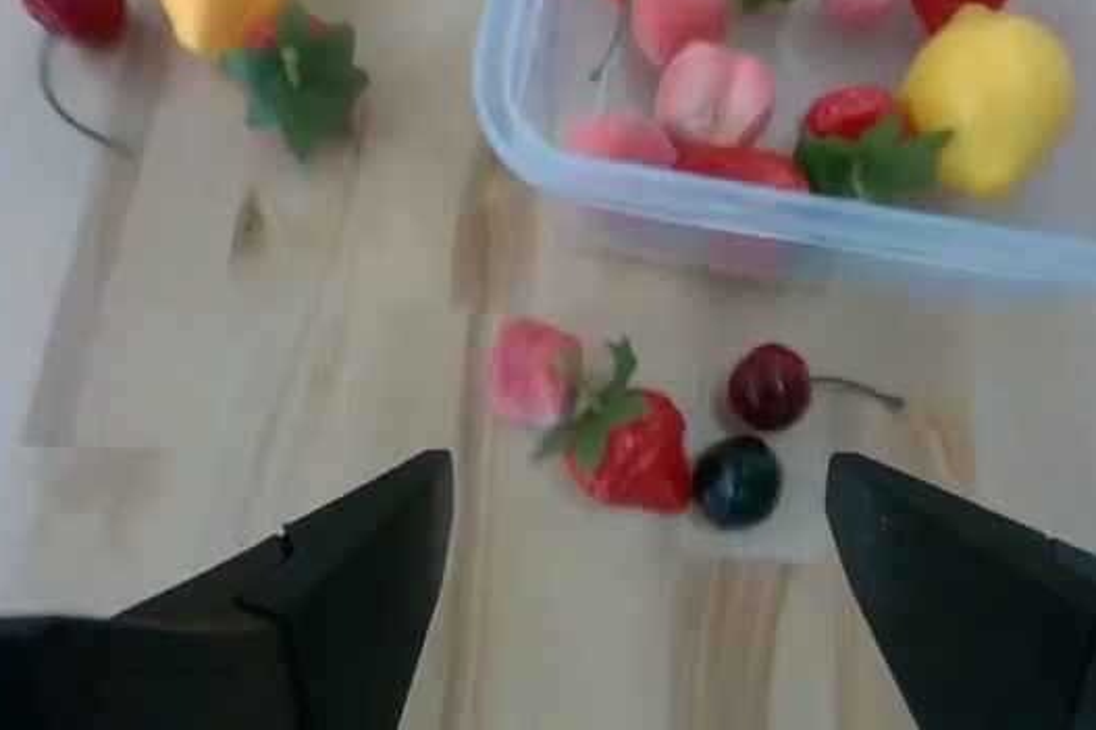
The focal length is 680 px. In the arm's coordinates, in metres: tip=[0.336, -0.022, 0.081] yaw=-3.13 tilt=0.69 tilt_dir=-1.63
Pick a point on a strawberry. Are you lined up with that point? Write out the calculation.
Strawberry: at (631, 450)
Spot straight below the gripper: (602, 528)
Offset right in the picture: about 0.004 m
Offset up in the picture: about 0.016 m
Picture right, in the arm's axes = (cos(yaw), sin(yaw)) = (cos(-3.13), sin(-3.13)) = (-1.000, -0.012)
Picture up, in the arm's axes = (-sin(yaw), cos(yaw)) = (0.012, -1.000)
Move = offset right * picture right + offset up * picture up = 0.004 * (-1.000, -0.012) + 0.016 * (0.012, -1.000) = (-0.004, -0.016) m
Target = tip + move = (0.336, -0.022) + (-0.004, -0.016) = (0.332, -0.038) m
Distance to move = sqrt((-0.004)^2 + (-0.016)^2) = 0.016 m
Lined up (within 0.02 m)? 0.016 < 0.02, so yes
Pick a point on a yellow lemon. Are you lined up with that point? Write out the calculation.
Yellow lemon: at (988, 96)
Spot straight below the gripper: (602, 528)
Offset right in the picture: about 0.099 m
Offset up in the picture: about 0.108 m
Picture right, in the arm's axes = (cos(yaw), sin(yaw)) = (cos(-3.13), sin(-3.13)) = (-1.000, -0.012)
Picture up, in the arm's axes = (-sin(yaw), cos(yaw)) = (0.012, -1.000)
Move = offset right * picture right + offset up * picture up = 0.099 * (-1.000, -0.012) + 0.108 * (0.012, -1.000) = (-0.098, -0.109) m
Target = tip + move = (0.336, -0.022) + (-0.098, -0.109) = (0.238, -0.131) m
Distance to move = sqrt((-0.098)^2 + (-0.109)^2) = 0.147 m
Lined up (within 0.02 m)? 0.147 >= 0.02, so no
